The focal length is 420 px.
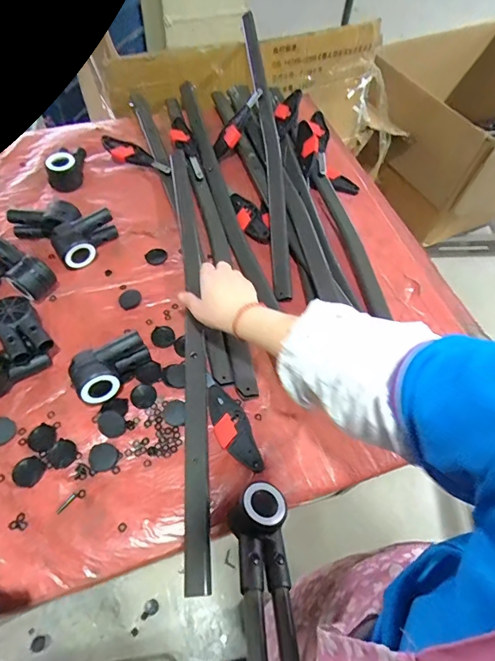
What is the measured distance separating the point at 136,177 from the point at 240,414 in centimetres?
51.5

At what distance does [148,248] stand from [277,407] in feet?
1.16

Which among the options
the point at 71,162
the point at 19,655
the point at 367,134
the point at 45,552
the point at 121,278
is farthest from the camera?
the point at 367,134

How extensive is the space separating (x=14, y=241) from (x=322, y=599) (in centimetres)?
69.7

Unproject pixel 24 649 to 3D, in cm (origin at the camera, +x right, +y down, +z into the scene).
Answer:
(-56.1, 80.1, 105.3)

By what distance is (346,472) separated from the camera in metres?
0.53

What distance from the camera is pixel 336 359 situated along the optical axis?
40.9 cm

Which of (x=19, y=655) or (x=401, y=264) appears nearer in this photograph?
(x=401, y=264)

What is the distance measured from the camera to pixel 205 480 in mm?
514

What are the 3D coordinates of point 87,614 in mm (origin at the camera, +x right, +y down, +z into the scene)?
(-429, 761, 1120)

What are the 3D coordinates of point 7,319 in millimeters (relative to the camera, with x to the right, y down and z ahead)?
(-327, -15, 570)

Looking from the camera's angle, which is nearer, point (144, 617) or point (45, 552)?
point (45, 552)

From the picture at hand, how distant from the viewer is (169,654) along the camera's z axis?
105.4 cm

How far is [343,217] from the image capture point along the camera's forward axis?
73.9 cm

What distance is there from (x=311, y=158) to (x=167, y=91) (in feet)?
1.26

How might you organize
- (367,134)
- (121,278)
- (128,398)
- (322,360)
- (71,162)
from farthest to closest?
(367,134) → (71,162) → (121,278) → (128,398) → (322,360)

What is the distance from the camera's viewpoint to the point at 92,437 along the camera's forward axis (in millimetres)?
539

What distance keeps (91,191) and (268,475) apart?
601 millimetres

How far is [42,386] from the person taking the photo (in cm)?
57.3

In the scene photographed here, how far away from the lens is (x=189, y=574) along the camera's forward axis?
17.80 inches

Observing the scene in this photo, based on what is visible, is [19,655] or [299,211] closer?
[299,211]

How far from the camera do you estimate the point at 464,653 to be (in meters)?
0.18

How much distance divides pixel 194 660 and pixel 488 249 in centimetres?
187.0
